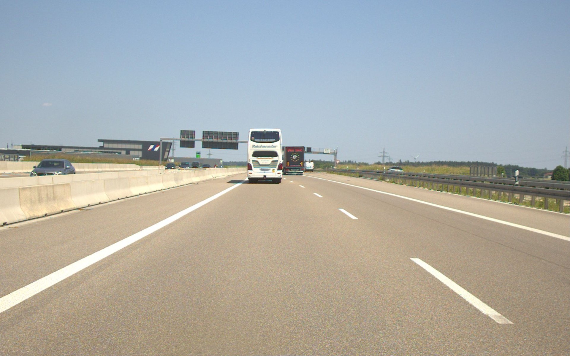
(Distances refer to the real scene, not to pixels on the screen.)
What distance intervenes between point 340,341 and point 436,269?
20.0 feet

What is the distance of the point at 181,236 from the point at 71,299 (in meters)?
9.41

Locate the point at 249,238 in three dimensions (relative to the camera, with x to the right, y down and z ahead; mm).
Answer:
(-656, 1235, 19789)

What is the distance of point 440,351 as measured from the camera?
8.22 metres

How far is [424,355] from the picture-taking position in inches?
317

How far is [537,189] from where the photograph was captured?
38.8 metres

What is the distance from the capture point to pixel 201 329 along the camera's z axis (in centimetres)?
920

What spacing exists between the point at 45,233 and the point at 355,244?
6.53 m

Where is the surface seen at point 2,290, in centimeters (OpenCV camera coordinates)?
(-322, 132, 1168)

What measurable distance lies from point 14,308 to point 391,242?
33.1ft

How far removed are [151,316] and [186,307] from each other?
2.41ft

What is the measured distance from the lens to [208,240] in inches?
763

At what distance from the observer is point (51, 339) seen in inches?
338

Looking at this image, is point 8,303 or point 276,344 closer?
point 276,344

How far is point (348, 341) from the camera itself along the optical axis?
341 inches

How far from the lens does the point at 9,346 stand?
8.20m

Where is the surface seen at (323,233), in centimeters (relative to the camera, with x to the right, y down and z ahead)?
(84, 124, 2133)

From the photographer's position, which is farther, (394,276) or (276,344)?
(394,276)

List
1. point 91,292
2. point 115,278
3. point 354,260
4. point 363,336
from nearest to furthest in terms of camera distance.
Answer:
1. point 363,336
2. point 91,292
3. point 115,278
4. point 354,260

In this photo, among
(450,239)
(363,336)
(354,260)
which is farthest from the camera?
(450,239)

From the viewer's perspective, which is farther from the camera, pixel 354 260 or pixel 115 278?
pixel 354 260

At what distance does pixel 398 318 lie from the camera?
9859 millimetres

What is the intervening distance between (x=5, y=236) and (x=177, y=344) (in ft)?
39.5
